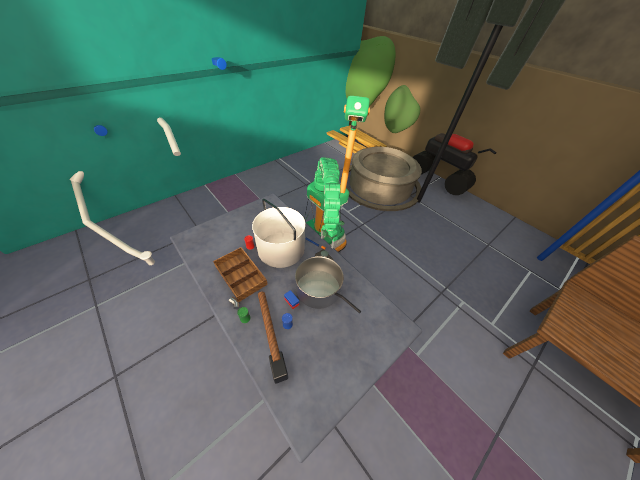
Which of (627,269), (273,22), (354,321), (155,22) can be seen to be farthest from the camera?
(273,22)

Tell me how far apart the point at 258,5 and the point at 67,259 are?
339.1 cm

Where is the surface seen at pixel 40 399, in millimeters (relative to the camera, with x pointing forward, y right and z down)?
(1753, -2015, 1150)

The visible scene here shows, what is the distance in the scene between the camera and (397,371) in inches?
79.11

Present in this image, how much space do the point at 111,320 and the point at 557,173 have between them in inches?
194.82

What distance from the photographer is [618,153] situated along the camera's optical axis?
8.060 ft

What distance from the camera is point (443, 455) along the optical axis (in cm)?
167.3

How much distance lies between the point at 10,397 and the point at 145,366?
871mm

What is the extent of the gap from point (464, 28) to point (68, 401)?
445.0 cm

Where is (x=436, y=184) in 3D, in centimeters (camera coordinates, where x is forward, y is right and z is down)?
(385.8, 184.8, -88.0)

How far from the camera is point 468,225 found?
325.9cm

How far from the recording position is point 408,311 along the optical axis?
93.61 inches

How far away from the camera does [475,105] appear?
10.493 feet

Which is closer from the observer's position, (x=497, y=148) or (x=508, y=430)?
(x=508, y=430)

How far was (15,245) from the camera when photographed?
2.543m

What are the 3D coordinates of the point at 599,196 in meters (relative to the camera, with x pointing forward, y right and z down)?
(2.698, 3.100, -0.483)

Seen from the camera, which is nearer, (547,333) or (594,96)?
(547,333)

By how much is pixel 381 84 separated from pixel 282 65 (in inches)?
64.67

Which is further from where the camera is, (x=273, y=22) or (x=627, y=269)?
(x=273, y=22)

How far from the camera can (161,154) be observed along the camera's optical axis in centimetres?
291.1

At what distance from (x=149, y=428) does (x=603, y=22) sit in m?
5.214

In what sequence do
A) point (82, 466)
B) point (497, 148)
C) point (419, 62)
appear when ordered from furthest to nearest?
point (419, 62)
point (497, 148)
point (82, 466)

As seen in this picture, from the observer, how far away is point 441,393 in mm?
1922
